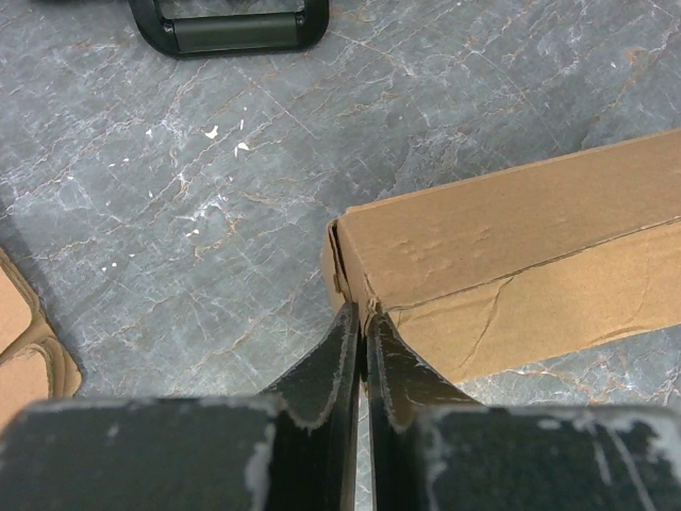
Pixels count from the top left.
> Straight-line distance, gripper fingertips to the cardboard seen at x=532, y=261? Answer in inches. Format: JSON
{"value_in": 2.3}
